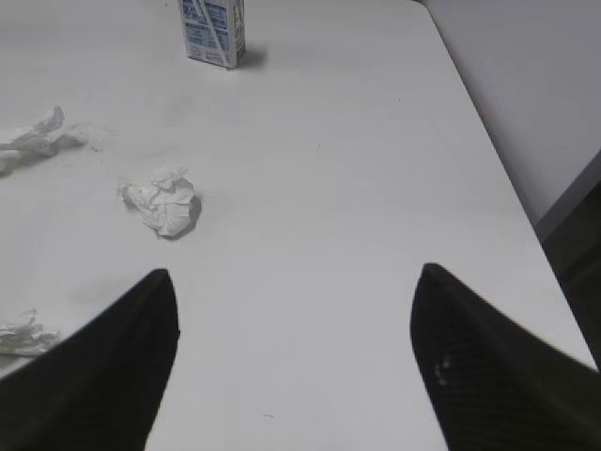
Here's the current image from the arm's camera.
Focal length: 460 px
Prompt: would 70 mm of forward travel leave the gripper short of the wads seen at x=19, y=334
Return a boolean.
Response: true

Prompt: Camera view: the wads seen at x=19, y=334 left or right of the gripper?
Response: left

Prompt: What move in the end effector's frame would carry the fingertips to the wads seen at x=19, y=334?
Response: left 181 mm, down 128 mm and forward 149 mm

